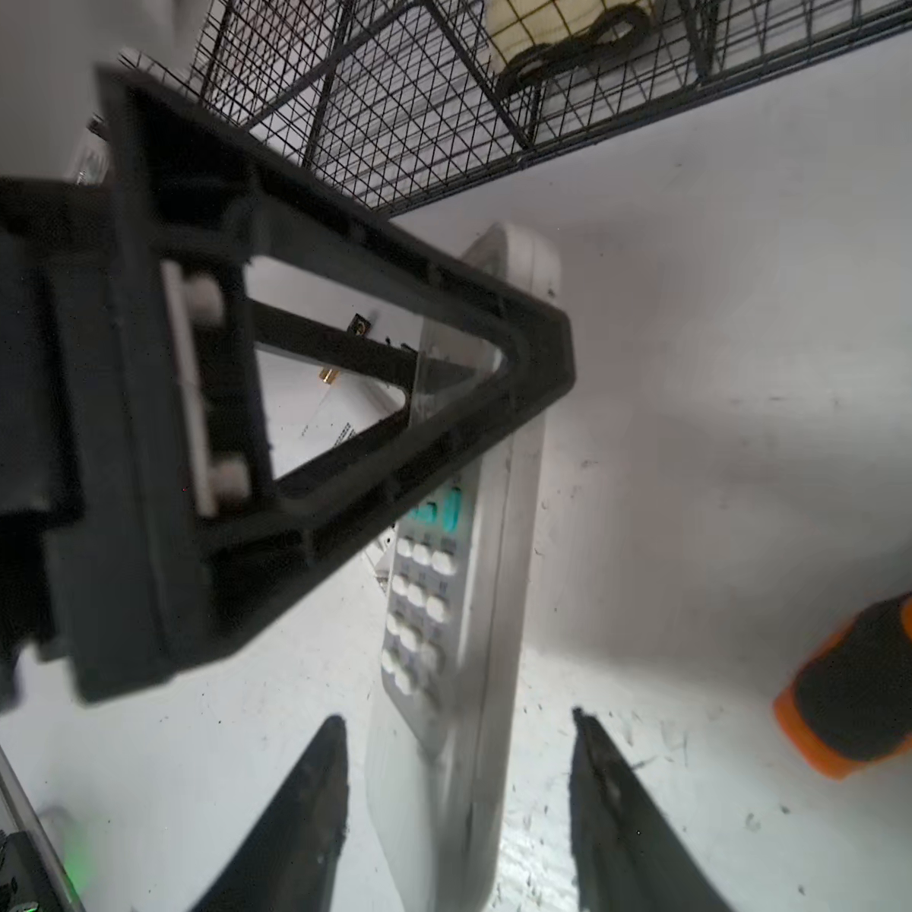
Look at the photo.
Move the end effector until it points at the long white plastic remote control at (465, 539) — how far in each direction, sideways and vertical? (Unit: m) Right by 0.002 m, up by 0.028 m.
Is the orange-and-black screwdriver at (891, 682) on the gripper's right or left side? Right.
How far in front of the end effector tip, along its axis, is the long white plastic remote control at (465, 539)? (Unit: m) 0.019 m.
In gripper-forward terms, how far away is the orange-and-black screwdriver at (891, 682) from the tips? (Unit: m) 0.018 m.
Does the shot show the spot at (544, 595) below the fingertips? No.
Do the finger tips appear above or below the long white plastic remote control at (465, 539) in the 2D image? Below.
